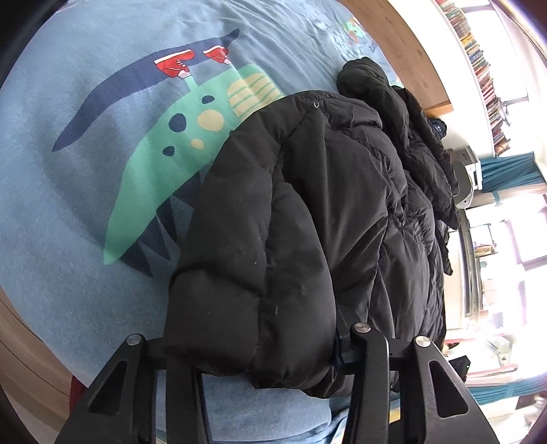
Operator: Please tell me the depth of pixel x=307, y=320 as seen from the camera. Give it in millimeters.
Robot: 76 millimeters
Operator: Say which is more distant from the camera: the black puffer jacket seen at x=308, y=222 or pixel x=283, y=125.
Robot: pixel x=283, y=125
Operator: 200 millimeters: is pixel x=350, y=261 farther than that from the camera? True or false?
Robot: false
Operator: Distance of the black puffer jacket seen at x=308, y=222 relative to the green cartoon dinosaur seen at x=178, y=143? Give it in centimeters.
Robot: 8.6 centimeters
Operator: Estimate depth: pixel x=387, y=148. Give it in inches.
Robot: 6.5 inches
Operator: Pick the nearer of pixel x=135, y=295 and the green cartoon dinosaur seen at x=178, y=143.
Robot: pixel x=135, y=295
